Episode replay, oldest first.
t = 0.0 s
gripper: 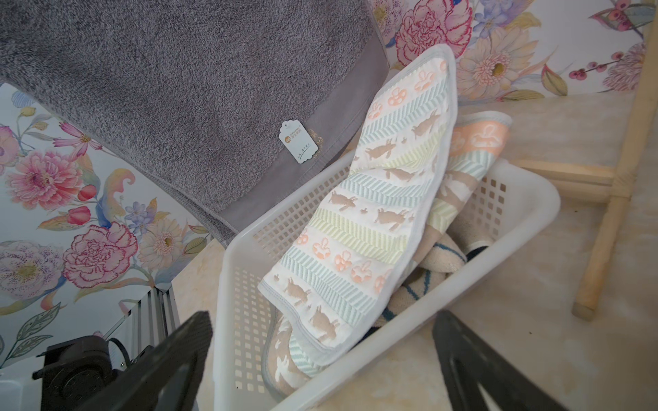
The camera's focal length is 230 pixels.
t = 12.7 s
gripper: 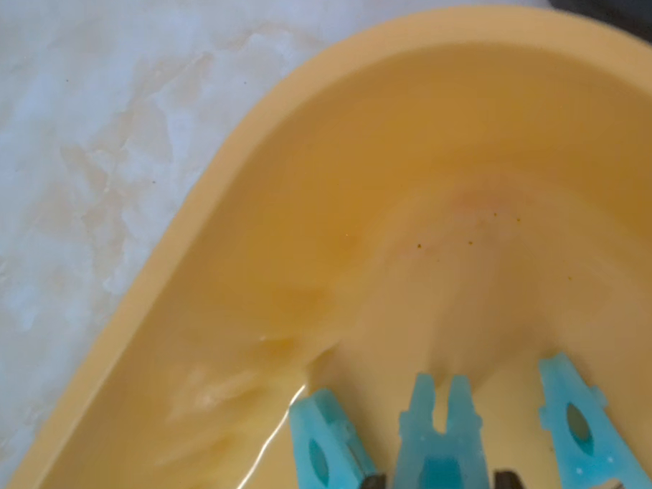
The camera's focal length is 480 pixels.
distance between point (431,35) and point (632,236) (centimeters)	7.3
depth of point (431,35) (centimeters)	7.1
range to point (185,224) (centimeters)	8.4
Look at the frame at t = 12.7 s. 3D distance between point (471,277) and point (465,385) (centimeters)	2.6
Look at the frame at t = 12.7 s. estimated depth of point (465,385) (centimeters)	11.9
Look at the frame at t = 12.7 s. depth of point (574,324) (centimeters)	11.2
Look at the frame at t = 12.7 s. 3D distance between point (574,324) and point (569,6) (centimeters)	8.0
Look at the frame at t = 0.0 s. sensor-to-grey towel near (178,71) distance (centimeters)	29.8
